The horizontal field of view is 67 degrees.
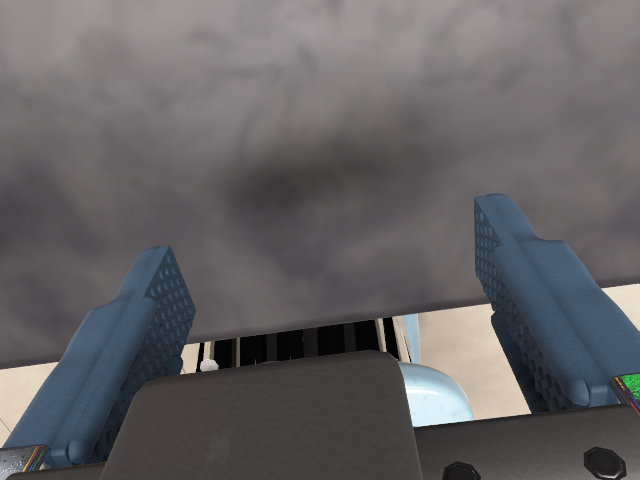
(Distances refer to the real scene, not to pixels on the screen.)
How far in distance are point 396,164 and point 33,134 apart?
0.15 meters

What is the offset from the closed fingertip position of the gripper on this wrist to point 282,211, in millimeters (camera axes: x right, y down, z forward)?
(-19, -19, 64)

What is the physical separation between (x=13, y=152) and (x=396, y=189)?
6.53 inches

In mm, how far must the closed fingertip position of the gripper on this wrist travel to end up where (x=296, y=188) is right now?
66

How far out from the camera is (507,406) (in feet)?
4.59

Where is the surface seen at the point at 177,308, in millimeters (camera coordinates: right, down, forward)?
(-44, 21, 152)

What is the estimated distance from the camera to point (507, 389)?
136.3 centimetres

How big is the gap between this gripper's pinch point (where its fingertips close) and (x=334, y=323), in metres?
0.11

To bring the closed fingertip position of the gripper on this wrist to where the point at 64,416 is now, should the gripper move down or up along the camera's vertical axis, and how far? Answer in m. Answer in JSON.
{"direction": "down", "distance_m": 0.030}

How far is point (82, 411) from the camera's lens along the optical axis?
100 mm

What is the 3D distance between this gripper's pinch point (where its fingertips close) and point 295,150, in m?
0.07

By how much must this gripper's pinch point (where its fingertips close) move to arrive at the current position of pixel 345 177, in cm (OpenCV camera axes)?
(1.0, -3.3, 5.5)

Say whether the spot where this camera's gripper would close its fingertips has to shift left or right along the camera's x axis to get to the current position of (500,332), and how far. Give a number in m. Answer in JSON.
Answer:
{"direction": "right", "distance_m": 0.046}

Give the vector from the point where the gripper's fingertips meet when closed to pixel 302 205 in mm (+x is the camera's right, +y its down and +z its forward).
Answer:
(-10, -21, 62)

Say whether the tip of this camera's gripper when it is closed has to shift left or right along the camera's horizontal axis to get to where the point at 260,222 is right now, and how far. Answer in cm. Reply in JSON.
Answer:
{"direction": "left", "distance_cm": 2.9}

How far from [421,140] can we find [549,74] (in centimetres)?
5.4

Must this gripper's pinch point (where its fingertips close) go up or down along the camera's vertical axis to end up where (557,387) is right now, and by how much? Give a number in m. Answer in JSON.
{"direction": "down", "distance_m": 0.024}

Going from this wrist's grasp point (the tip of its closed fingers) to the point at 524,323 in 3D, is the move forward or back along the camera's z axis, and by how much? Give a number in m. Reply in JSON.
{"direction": "back", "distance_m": 0.044}

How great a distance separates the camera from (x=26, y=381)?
135.6 centimetres

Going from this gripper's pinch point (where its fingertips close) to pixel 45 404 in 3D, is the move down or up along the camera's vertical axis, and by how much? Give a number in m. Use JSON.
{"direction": "down", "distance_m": 0.029}
